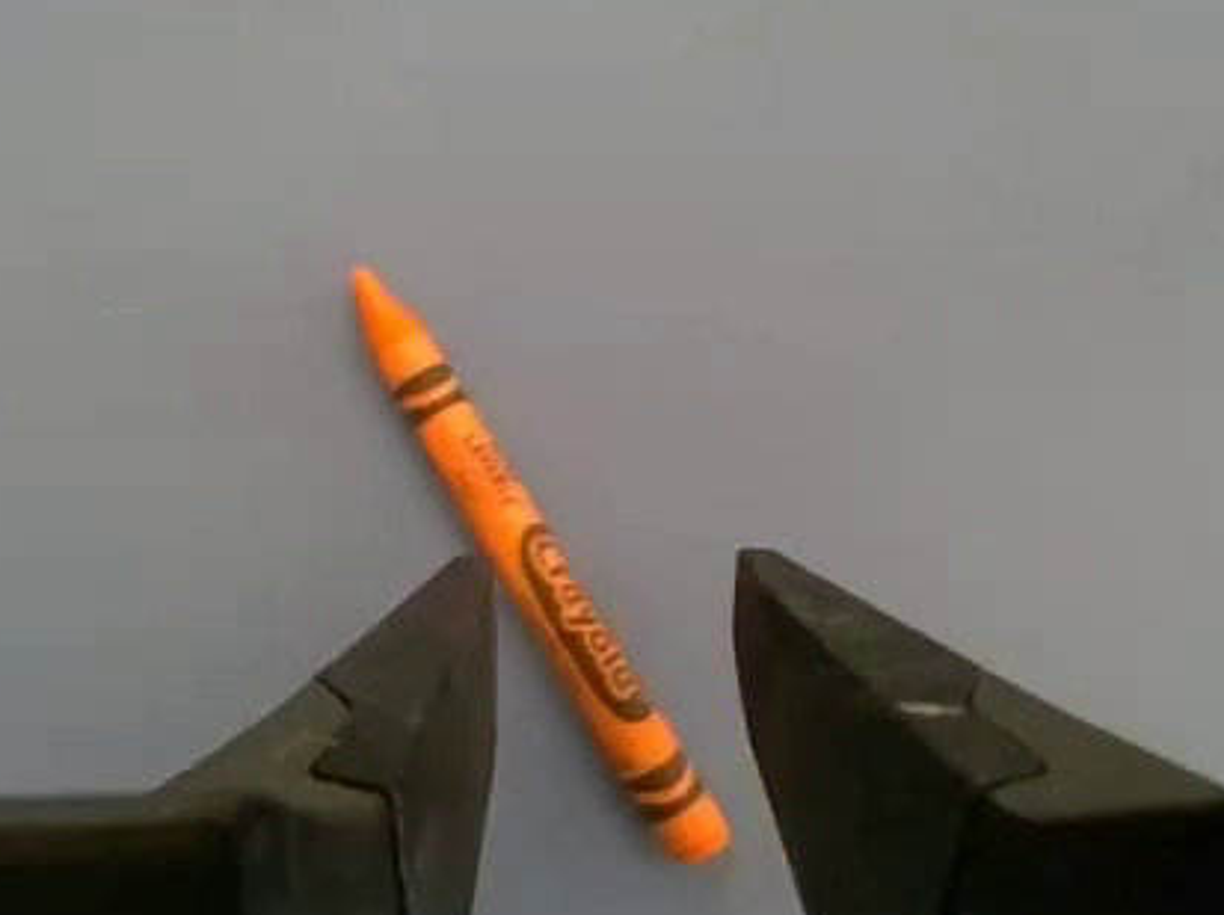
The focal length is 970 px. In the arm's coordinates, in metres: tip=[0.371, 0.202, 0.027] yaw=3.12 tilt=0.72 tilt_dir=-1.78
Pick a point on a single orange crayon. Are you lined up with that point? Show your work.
Single orange crayon: pixel (534, 567)
Going straight down, the gripper lands at: (579, 641)
Offset right in the picture ≈ -0.006 m
Offset up in the picture ≈ 0.010 m
Picture right, in the arm's axes = (cos(yaw), sin(yaw)) = (cos(3.12), sin(3.12)) = (-1.000, 0.022)
Picture up, in the arm's axes = (-sin(yaw), cos(yaw)) = (-0.022, -1.000)
Move = offset right × picture right + offset up × picture up = -0.006 × (-1.000, 0.022) + 0.010 × (-0.022, -1.000) = (0.006, -0.010) m
Target = tip + move = (0.371, 0.202) + (0.006, -0.010) = (0.377, 0.192) m
Length of the move = √(0.006² + (-0.010)²) = 0.012 m
Lined up (within 0.02 m)? 0.012 < 0.02, so yes
